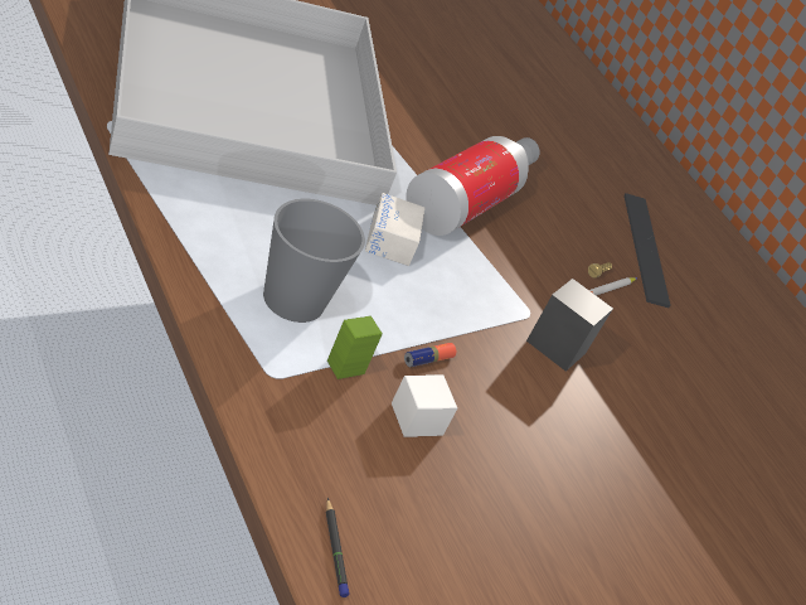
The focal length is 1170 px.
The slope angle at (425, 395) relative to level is 0°.
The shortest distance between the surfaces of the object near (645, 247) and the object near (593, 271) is 40 millimetres.
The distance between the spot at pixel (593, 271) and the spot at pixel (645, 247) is 104 millimetres.
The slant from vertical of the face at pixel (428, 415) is 1°.
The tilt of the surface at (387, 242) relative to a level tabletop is 90°.
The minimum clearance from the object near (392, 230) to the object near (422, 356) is 112 millimetres.
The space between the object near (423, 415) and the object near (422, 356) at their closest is 39 millimetres.
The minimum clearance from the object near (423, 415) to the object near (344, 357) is 37 millimetres.
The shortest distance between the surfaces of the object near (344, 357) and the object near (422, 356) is 46 millimetres.
